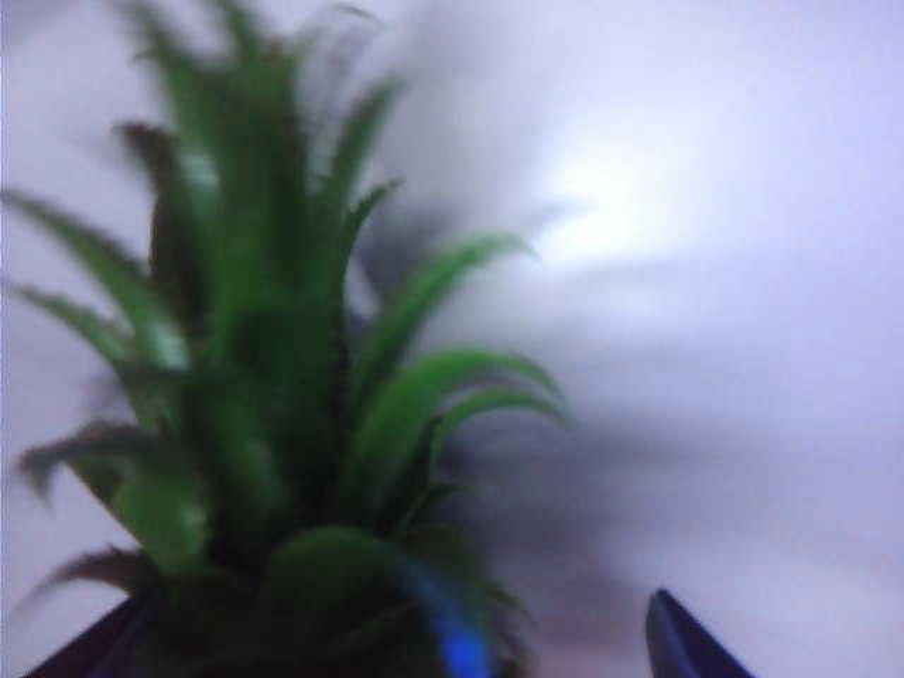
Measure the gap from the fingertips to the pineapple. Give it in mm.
27

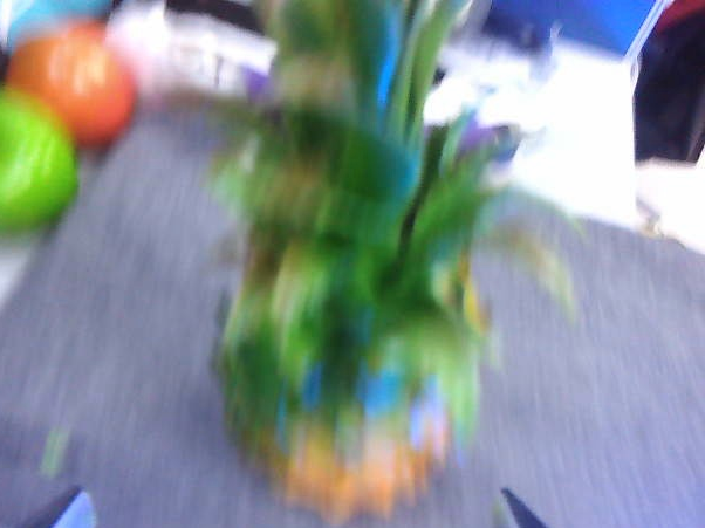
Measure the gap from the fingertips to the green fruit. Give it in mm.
272

